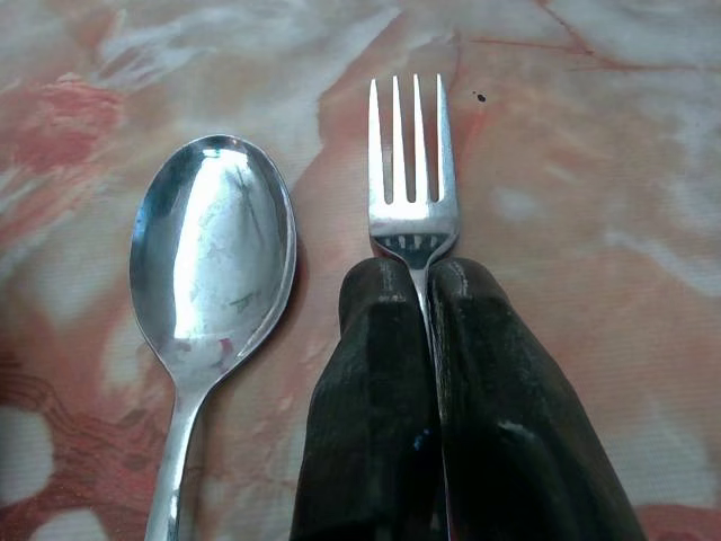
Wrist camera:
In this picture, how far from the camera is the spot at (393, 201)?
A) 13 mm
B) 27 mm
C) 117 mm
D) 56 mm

C

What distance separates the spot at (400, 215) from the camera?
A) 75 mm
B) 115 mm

B

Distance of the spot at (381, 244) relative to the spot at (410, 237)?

8 mm

